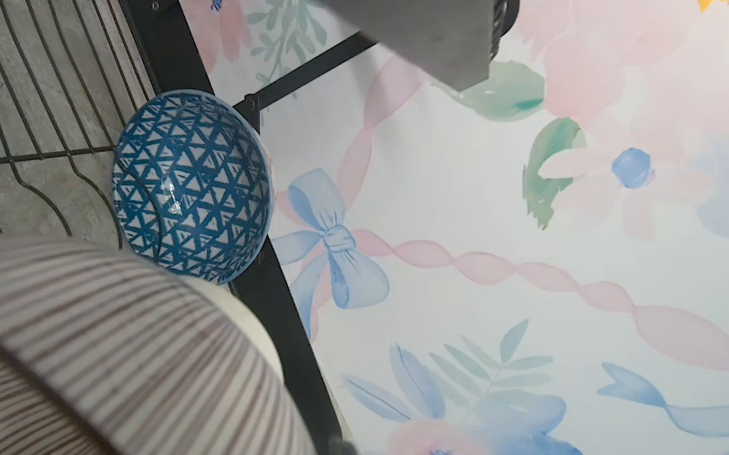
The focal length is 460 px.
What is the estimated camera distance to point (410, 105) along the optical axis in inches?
15.99

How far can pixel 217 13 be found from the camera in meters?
0.407

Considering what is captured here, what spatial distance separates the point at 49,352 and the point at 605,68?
1.353 feet

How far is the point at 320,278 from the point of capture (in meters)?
0.474

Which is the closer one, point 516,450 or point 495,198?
point 495,198

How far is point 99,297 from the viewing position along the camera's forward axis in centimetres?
5.9

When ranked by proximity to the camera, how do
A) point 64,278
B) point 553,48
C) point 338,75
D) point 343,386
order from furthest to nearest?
point 343,386 > point 338,75 > point 553,48 > point 64,278

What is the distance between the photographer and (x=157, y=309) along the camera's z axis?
65 millimetres

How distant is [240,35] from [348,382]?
0.353 metres

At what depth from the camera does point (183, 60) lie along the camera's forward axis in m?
0.327

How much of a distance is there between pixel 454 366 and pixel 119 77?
39.4cm

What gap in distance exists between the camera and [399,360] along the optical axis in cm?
48.7

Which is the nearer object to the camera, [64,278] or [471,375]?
[64,278]

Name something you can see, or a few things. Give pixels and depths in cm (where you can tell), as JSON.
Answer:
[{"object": "blue triangle-patterned bowl", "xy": [192, 185], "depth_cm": 32.1}, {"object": "pink striped bowl", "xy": [30, 401]}]

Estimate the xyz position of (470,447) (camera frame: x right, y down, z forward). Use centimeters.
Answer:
(10.6, 21.5, 50.3)

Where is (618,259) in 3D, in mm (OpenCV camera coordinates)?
(211, 25, 417)

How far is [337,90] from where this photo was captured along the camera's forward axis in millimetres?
413

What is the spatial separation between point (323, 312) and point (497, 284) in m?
0.174
